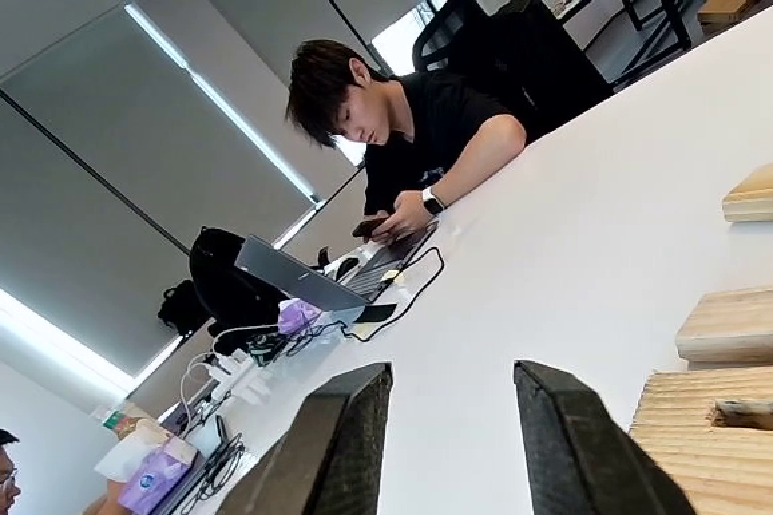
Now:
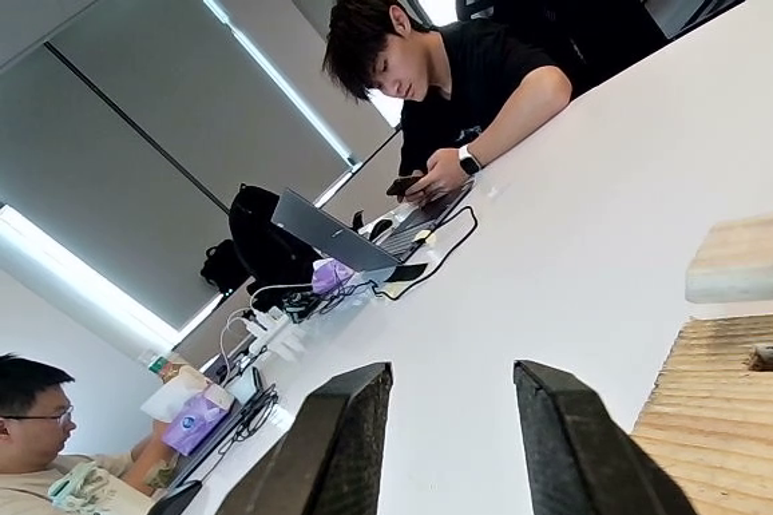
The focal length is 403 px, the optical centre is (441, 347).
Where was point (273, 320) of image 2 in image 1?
[237, 363]
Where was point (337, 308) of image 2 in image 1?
[305, 349]
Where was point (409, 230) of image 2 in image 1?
[377, 269]
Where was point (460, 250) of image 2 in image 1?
[429, 291]
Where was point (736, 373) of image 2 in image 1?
[701, 429]
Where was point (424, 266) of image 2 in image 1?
[393, 307]
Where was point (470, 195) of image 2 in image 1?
[435, 235]
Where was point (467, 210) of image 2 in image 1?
[433, 251]
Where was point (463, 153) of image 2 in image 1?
[426, 194]
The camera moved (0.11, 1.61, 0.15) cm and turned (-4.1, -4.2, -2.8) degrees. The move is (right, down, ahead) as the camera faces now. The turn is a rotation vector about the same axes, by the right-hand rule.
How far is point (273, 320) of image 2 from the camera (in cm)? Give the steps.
In image 1: (237, 363)
Lens distortion: small
Corrected for the turn = (237, 363) rotated by (4.1, 4.2, 2.8) degrees = (273, 325)
Parallax in y = 325 - 320 = 5 px, too small to triangulate
Depth by eye ~ 126.8 cm
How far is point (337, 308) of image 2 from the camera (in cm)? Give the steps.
In image 1: (305, 349)
Lens distortion: small
Corrected for the turn = (305, 349) rotated by (4.1, 4.2, 2.8) degrees = (338, 315)
Parallax in y = 315 - 308 = 7 px, too small to triangulate
Depth by eye ~ 91.5 cm
